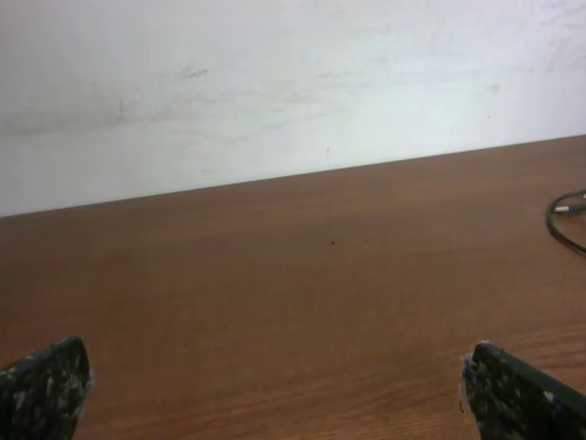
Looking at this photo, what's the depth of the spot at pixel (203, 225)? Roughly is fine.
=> 51 centimeters
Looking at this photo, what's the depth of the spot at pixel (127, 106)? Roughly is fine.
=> 55 centimeters
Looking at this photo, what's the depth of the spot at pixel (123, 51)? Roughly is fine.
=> 52 centimeters
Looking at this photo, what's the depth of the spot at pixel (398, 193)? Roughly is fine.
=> 55 centimeters
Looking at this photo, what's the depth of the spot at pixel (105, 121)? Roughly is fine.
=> 55 centimeters
